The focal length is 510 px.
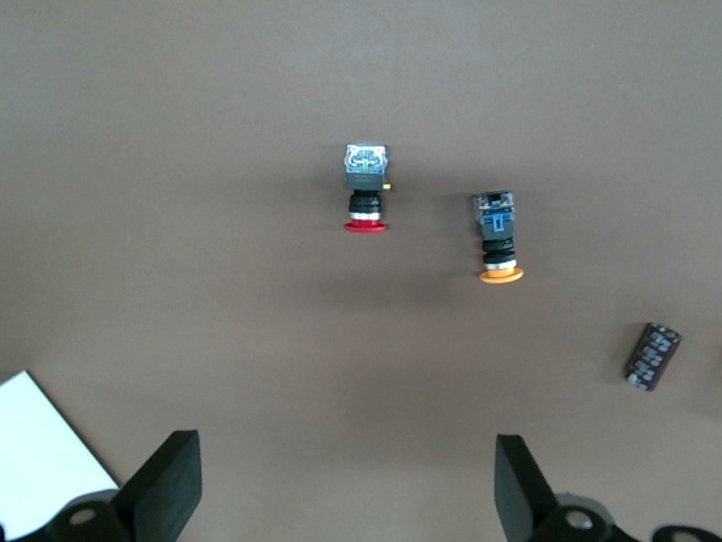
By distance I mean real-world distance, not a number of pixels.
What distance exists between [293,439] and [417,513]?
16.8 centimetres

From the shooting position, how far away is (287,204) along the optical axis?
0.477 m

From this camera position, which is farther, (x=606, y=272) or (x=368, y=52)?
(x=606, y=272)

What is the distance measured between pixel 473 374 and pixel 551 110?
0.267 metres

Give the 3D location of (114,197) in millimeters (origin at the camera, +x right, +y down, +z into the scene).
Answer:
(-233, -69, 487)

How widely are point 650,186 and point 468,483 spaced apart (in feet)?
1.197

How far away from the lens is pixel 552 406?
20.58 inches

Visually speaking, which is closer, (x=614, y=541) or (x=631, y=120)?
(x=614, y=541)

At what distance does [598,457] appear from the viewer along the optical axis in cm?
53.8

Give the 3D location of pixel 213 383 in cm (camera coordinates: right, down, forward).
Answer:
(-15.5, 11.8, 54.2)

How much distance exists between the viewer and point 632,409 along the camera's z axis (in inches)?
20.37

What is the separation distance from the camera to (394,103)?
44.2cm

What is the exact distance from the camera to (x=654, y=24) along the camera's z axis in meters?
0.405

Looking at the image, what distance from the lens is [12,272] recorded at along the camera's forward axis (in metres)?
0.519

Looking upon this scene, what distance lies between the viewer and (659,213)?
454 mm

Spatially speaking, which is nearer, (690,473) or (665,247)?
(665,247)

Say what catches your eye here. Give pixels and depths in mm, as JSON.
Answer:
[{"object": "small dark cylinder", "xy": [652, 357], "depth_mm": 474}]

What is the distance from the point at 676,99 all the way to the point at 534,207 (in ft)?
0.495
